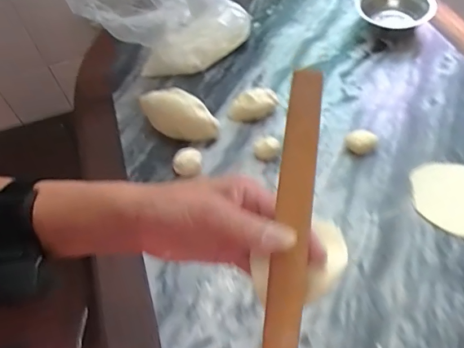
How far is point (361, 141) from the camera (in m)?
0.708
